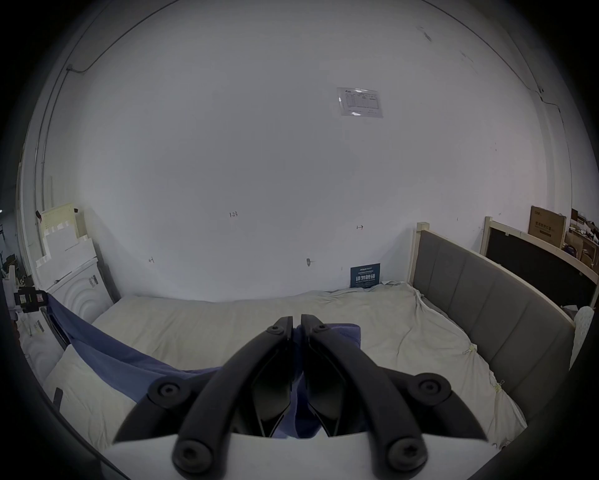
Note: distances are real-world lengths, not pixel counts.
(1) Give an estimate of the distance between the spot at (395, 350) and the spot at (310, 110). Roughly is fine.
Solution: 1.04 meters
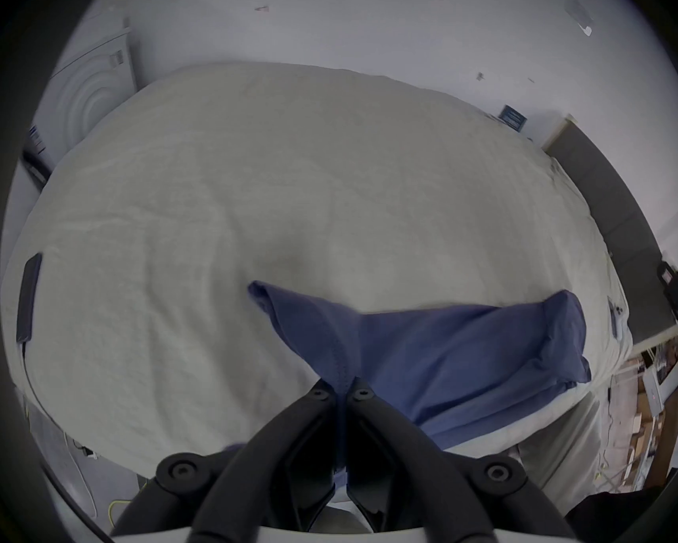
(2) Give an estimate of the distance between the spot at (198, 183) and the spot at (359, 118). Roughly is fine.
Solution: 0.37 meters
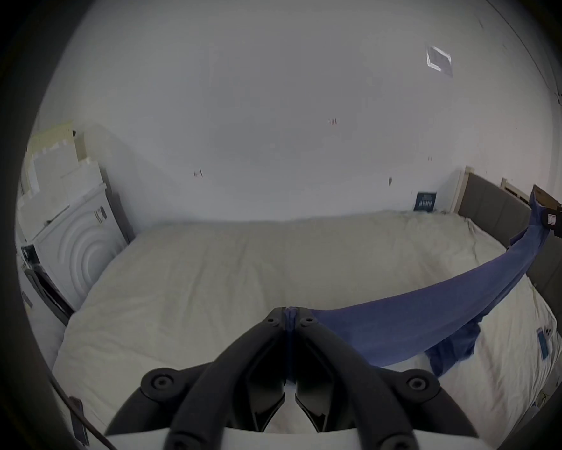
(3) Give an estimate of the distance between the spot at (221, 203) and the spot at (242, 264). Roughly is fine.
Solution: 0.42 meters
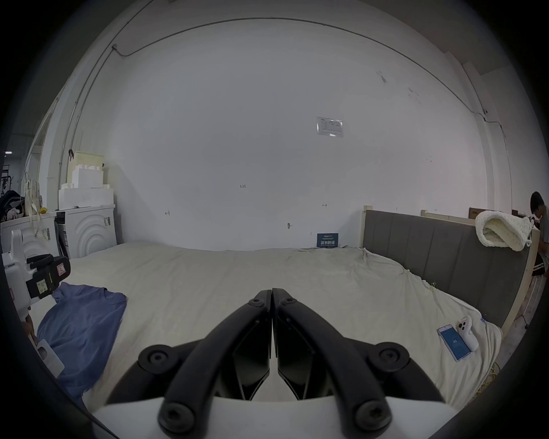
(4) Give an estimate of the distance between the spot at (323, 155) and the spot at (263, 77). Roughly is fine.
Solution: 0.87 meters
